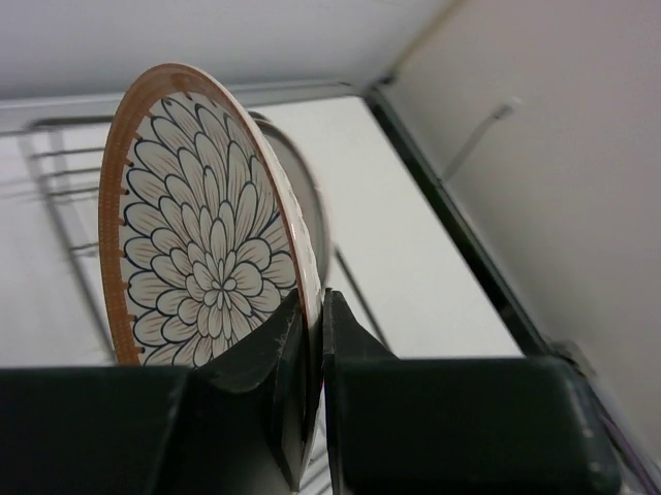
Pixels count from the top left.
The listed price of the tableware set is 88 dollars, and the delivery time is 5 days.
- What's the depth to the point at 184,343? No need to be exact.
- 8 inches
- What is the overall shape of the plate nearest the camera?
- Round
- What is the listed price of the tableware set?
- The listed price of the tableware set is 88 dollars.
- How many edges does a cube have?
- Twelve edges
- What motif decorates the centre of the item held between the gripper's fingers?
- A flower with layered petals
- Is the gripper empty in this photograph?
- No, it is not.
